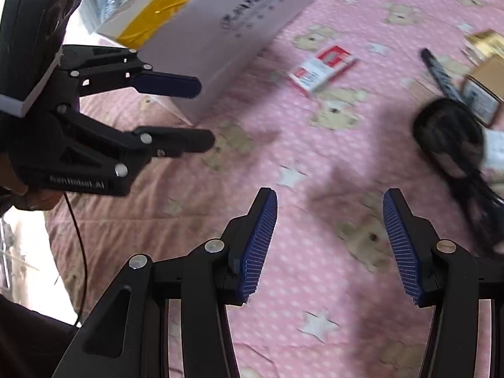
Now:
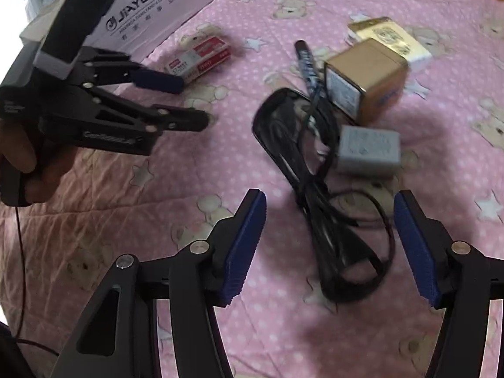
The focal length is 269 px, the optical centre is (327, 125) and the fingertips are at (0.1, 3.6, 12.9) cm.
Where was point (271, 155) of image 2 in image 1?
[435, 153]
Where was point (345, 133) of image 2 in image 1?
[487, 135]
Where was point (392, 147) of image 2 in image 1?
out of view
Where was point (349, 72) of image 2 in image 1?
[488, 85]
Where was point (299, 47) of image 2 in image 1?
[426, 55]
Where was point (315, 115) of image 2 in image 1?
[465, 119]
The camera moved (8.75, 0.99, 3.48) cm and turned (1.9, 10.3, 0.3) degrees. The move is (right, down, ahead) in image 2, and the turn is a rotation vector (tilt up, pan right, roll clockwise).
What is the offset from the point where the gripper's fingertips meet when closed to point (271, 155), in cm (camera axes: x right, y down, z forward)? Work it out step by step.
In image 1: (435, 153)
Lens distortion: small
Without the rotation = (435, 153) rotated by (-1.9, -10.3, -0.3) degrees = (383, 160)
Parallax in x = 383 − 271 = 112 px
Pixels from centre = 383 − 327 = 56 px
Depth = (focal length × move right − pixels from centre × move ahead) ÷ parallax = (269 × 8.75 − 56 × 3.48) ÷ 112 = (2353.75 − 194.88) ÷ 112 = 2158.87 ÷ 112 = 19.3 cm
Right of the camera = (x − centre x) × depth ÷ focal length = (271 − 327) × 19.3 ÷ 269 = -4.0 cm
Down from the camera = (y − centre y) × depth ÷ focal length = (155 − 125) × 19.3 ÷ 269 = 2.2 cm
From the fingertips = (right, down, depth) − fingertips = (-4.0, 2.2, 19.3) − (0.1, 3.6, 12.9) = (-4.1, -1.4, 6.4) cm
If I closed now, would that point be between the fingertips? no
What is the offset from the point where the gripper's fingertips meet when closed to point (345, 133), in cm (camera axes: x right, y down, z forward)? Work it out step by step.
In image 1: (487, 135)
Lens distortion: too large to triangulate
Depth by eye ≈ 19.0 cm
Right of the camera = (x − centre x) × depth ÷ focal length = (345 − 327) × 19.0 ÷ 269 = 1.3 cm
Down from the camera = (y − centre y) × depth ÷ focal length = (133 − 125) × 19.0 ÷ 269 = 0.6 cm
From the fingertips = (right, down, depth) − fingertips = (1.3, 0.6, 19.0) − (0.1, 3.6, 12.9) = (1.2, -3.0, 6.1) cm
If I closed now, would that point be between the fingertips? no
